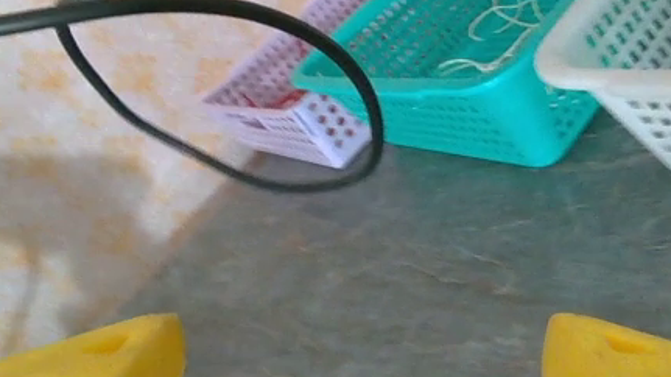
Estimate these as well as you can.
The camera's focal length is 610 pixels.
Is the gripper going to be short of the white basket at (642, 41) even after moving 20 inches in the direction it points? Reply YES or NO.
NO
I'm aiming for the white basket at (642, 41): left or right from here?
Hmm, right.
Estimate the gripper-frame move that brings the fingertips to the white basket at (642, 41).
Shift 6.5 inches to the right, 1.8 inches down and 10.9 inches forward.
